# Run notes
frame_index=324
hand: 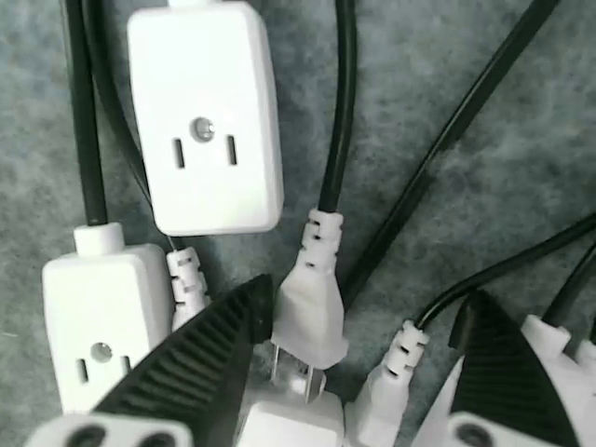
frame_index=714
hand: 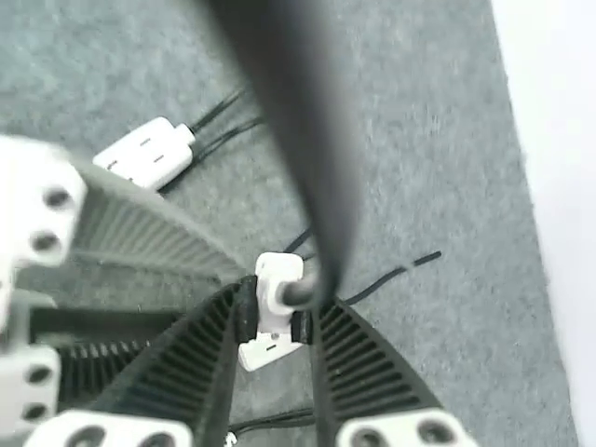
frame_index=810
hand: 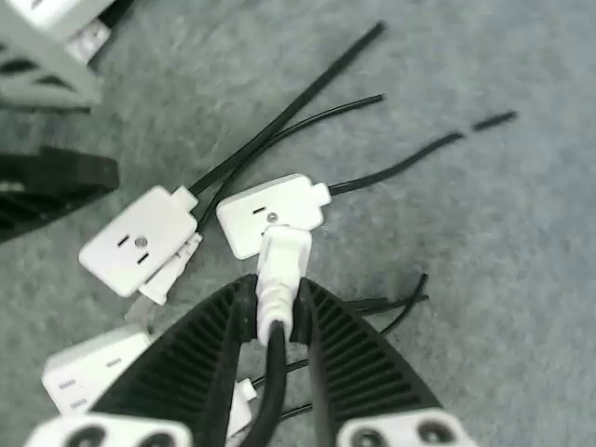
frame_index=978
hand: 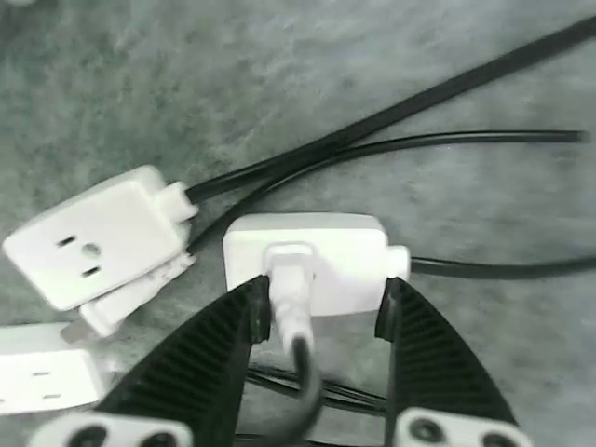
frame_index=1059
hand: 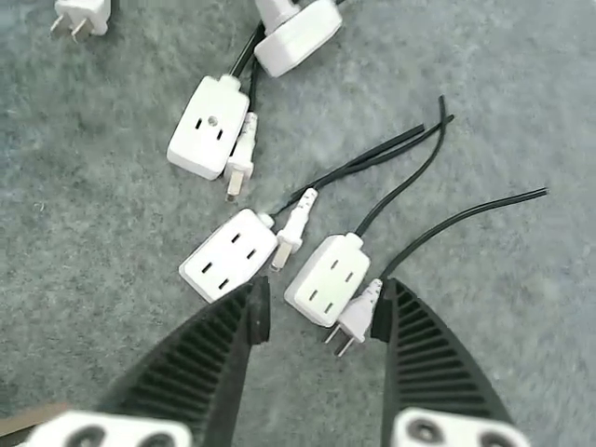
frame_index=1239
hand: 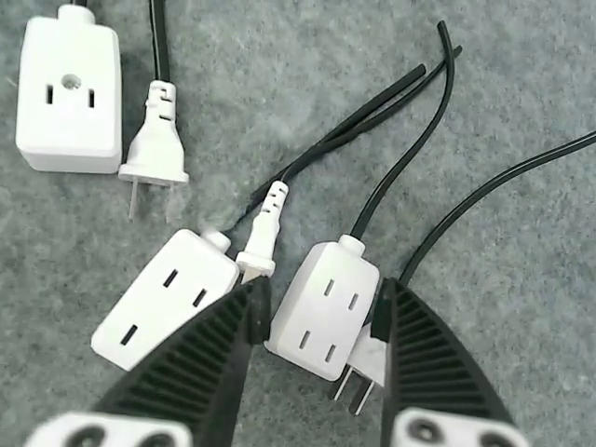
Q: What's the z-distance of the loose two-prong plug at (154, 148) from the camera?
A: 14.7 centimeters
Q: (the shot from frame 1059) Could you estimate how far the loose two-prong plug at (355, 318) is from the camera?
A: 24.6 centimeters
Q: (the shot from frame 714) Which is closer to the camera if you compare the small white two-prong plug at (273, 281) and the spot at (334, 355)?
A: the spot at (334, 355)
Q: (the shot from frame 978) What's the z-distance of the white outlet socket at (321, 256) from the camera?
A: 12.9 centimeters
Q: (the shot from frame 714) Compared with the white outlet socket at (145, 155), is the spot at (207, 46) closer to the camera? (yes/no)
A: no
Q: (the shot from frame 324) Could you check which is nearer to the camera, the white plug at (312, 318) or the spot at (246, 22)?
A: the spot at (246, 22)
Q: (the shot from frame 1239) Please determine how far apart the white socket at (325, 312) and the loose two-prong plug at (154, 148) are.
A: 8.6 centimeters
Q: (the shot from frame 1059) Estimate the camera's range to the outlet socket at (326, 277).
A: 23.4 centimeters
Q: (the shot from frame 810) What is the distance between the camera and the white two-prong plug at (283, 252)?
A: 12.4 centimeters
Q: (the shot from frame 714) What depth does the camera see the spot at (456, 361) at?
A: 36.3 centimeters
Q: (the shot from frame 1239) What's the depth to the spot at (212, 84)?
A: 17.3 centimeters
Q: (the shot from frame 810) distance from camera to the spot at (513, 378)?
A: 31.1 centimeters
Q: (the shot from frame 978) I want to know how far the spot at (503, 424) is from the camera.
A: 7.7 centimeters
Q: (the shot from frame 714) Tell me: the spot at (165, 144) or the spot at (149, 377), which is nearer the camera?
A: the spot at (149, 377)
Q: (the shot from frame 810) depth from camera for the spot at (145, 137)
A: 20.3 centimeters
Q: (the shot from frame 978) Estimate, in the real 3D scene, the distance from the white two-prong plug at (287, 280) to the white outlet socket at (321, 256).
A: 1.9 centimeters
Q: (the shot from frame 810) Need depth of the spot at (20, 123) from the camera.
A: 18.7 centimeters
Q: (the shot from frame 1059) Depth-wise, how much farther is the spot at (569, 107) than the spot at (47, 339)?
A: 15.0 centimeters
